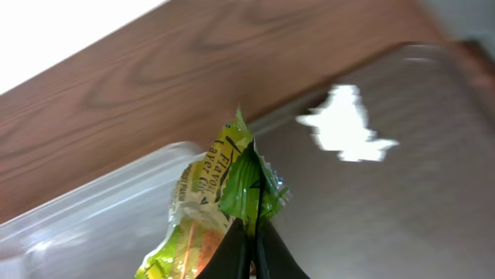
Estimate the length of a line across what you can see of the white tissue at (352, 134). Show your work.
Physical size ~ 9.4 cm
Edges: (324, 101), (374, 161)
Apparent size = sqrt((374 - 324)**2 + (161 - 101)**2) = 78 px
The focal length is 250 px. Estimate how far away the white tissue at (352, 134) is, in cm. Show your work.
Depth = focal length * physical size / apparent size = 250 * 9.4 / 78 = 30.1 cm
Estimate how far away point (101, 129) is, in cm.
37.8
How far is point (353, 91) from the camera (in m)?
0.32
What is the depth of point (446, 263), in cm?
26.7
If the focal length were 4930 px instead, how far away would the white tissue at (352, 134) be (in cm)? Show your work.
Depth = focal length * physical size / apparent size = 4930 * 9.4 / 78 = 594.1 cm
